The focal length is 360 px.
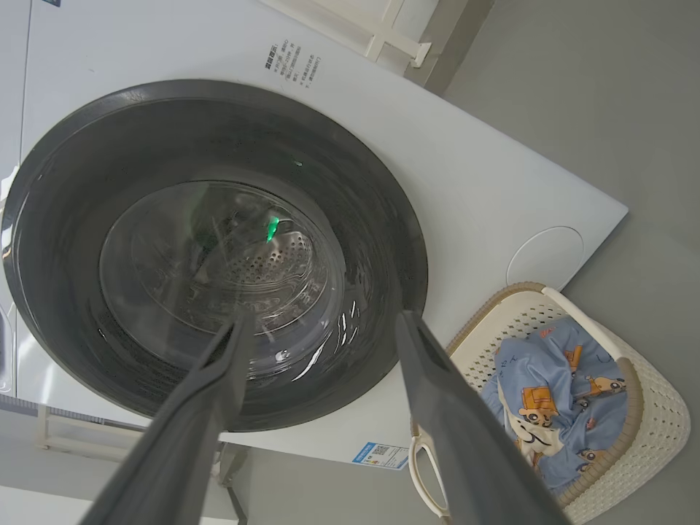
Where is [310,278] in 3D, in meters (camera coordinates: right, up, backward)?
(-0.053, -0.021, -0.480)

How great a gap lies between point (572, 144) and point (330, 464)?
0.898 m

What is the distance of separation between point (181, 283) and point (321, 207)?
0.741 ft

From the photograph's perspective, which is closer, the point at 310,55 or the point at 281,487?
the point at 310,55

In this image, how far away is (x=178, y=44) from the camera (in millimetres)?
297

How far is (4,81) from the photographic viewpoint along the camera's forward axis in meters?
0.280

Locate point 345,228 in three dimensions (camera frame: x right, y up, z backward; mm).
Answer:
(-6, 36, -392)

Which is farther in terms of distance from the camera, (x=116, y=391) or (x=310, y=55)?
(x=116, y=391)

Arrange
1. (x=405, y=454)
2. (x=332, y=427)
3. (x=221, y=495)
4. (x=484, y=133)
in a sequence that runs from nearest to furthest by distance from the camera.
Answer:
1. (x=484, y=133)
2. (x=332, y=427)
3. (x=405, y=454)
4. (x=221, y=495)

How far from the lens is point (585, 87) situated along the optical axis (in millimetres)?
633

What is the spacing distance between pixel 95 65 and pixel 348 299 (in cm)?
34.9

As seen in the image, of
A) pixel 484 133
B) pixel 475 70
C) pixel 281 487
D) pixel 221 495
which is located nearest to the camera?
pixel 484 133

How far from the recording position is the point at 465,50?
3.255ft

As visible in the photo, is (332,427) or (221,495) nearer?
(332,427)

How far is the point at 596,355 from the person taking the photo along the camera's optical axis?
0.422m

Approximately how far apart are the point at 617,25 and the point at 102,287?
2.871 feet

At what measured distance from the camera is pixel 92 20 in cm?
27.4

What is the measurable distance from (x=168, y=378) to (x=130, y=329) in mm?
88

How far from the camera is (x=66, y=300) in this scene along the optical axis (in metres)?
0.375

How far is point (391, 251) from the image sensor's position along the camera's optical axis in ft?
1.302

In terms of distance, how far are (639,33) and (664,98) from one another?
149 millimetres

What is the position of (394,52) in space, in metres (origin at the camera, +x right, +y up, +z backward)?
(0.132, 0.623, -1.078)

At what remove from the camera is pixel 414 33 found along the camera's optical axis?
113.9 centimetres
